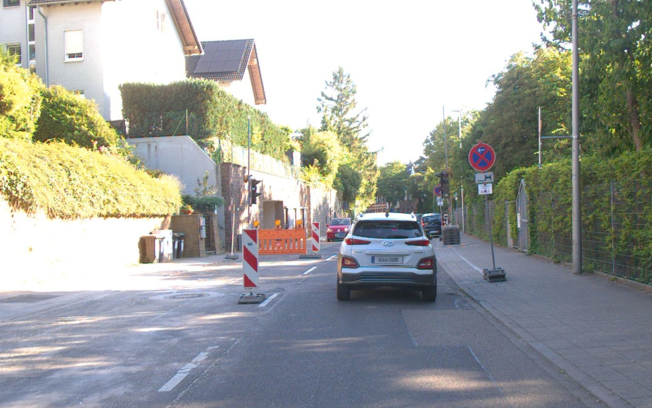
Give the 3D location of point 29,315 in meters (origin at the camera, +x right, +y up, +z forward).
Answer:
(-4.87, -1.74, 11.21)

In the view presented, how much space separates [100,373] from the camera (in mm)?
6800

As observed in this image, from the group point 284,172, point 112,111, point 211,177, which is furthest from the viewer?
point 284,172

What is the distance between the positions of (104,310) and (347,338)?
514 centimetres

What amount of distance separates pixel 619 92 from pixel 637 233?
15.8ft

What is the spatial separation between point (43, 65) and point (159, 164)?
9.07 meters

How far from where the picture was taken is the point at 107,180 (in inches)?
805

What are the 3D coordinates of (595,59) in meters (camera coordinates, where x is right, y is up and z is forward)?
(6.44, 3.30, 15.92)

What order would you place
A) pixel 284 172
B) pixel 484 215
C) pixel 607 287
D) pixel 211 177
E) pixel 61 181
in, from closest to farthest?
pixel 607 287
pixel 61 181
pixel 211 177
pixel 484 215
pixel 284 172

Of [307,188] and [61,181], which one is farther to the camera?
[307,188]

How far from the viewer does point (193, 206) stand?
94.4 ft

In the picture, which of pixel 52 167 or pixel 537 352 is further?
pixel 52 167

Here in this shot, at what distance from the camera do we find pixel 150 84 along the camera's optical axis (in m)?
32.4

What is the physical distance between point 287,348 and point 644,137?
1042cm

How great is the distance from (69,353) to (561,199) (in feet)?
45.4

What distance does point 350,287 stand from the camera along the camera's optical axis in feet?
39.0

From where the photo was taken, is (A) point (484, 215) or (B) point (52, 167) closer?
(B) point (52, 167)

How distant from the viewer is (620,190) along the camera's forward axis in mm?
13531

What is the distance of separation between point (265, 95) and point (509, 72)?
33.3 meters

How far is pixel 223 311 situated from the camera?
11.0 meters

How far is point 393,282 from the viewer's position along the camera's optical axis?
11.3m

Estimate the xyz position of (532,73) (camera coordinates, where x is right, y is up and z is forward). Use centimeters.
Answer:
(938, 565, 3039)

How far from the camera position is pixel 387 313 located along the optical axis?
412 inches
